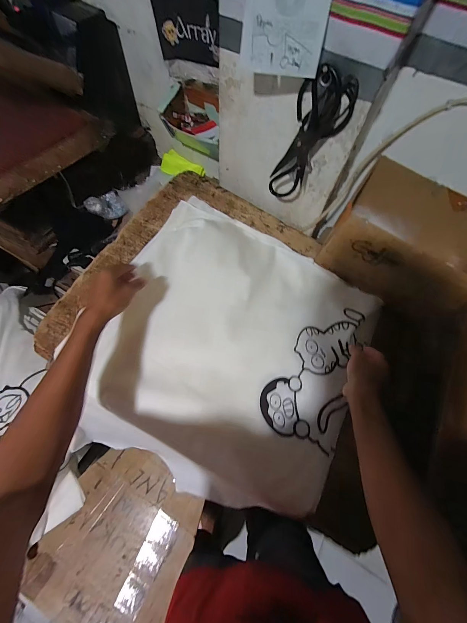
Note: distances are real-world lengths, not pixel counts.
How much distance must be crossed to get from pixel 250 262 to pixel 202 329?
0.209m

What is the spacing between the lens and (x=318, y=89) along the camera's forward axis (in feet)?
1.514

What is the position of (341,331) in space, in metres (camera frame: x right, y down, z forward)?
(0.245, 0.045, 0.599)

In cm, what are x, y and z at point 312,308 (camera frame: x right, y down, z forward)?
(18.8, -0.8, 63.2)

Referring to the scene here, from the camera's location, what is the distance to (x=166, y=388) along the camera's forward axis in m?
0.501

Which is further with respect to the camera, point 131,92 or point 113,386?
point 131,92

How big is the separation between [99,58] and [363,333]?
39.85 inches

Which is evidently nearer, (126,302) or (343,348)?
(126,302)

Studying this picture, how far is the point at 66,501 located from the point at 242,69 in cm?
101.9

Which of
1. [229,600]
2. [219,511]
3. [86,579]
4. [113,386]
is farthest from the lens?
[219,511]

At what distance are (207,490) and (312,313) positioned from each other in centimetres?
49.3

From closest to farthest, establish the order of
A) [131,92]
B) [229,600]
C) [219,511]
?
[229,600]
[131,92]
[219,511]

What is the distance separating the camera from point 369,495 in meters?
0.359

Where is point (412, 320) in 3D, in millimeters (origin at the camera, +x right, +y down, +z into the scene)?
(471, 23, 696)

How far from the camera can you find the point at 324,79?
0.449m

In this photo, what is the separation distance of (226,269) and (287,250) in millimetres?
186

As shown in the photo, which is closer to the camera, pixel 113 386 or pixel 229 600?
pixel 229 600

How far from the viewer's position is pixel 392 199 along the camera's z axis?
2.254ft

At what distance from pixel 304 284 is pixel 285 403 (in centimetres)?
28.5

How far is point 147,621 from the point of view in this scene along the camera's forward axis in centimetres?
54.4

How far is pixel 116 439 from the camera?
832 millimetres

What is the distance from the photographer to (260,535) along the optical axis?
0.720 m

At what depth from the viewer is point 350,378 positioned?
0.461 meters
